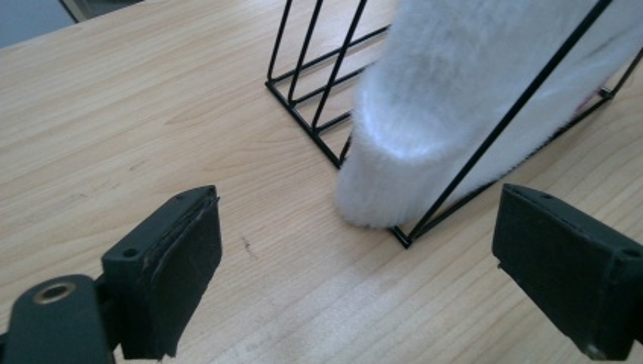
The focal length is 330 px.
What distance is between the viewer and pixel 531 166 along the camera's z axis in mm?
203

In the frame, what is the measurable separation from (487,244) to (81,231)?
23.4 centimetres

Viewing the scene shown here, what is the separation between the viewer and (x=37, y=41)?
303 millimetres

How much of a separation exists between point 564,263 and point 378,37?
25.2cm

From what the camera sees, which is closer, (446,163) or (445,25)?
(445,25)

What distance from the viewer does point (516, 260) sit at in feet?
0.29

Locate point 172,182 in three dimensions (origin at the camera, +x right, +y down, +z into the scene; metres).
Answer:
(-0.096, 0.000, 0.210)

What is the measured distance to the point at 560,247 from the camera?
74mm

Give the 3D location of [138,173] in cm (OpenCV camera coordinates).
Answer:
(-12.0, -0.6, 21.5)

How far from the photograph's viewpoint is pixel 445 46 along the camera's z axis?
0.12m

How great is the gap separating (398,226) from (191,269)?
0.13 m

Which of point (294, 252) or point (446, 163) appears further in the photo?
point (294, 252)

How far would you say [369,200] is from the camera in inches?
6.34

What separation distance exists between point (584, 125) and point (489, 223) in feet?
0.35

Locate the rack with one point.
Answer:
(304, 75)

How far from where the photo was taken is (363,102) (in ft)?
0.43

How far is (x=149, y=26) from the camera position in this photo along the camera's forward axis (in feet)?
1.01

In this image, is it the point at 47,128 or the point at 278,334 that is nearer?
the point at 278,334
